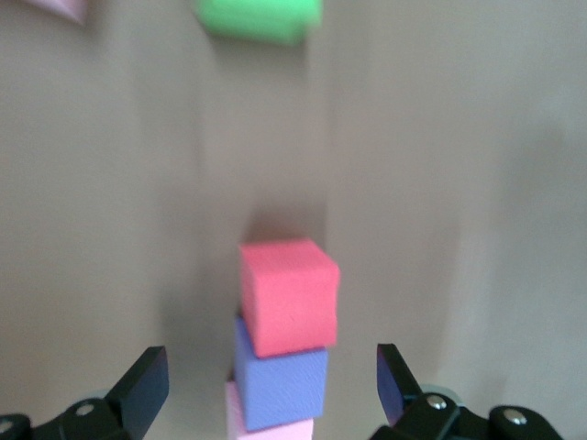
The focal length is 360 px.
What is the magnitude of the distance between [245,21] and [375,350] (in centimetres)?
30.8

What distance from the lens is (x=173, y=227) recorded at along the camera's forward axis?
0.263 m

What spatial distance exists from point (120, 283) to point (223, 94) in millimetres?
157

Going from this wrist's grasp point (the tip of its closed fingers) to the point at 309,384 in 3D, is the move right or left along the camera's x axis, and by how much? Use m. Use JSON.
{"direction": "right", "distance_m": 0.020}

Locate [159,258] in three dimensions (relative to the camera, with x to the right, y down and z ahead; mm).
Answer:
(-102, 27, 265)

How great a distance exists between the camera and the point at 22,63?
0.693 ft

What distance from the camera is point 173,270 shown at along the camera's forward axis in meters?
0.271

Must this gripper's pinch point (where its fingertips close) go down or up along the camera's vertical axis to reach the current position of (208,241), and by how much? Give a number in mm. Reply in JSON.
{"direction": "up", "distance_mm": 44}

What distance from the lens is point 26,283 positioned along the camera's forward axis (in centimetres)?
24.2

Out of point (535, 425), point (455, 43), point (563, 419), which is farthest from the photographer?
point (563, 419)

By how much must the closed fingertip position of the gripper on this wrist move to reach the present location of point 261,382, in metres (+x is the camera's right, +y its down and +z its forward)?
(-0.011, 0.046, 0.069)

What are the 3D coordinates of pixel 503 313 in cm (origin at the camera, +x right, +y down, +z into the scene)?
(23.2, 10.3, 39.3)

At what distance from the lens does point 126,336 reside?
0.893ft

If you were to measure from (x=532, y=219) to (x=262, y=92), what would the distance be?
308 mm

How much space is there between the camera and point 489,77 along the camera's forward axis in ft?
1.014

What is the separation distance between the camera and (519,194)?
355mm

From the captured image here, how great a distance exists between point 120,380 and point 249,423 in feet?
0.487

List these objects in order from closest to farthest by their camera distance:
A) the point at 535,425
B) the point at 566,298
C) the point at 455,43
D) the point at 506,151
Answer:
the point at 535,425, the point at 455,43, the point at 506,151, the point at 566,298

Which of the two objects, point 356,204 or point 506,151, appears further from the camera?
point 506,151

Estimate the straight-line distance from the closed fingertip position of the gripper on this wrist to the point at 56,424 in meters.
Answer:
0.085

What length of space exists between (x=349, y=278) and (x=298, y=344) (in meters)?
0.101

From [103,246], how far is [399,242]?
0.245 m

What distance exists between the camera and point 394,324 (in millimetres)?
353

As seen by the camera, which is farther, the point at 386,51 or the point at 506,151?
the point at 506,151

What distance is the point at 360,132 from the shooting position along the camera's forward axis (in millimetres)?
288

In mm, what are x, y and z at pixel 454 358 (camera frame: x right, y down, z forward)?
(176, 153, 392)

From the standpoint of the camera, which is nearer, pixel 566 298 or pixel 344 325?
pixel 344 325
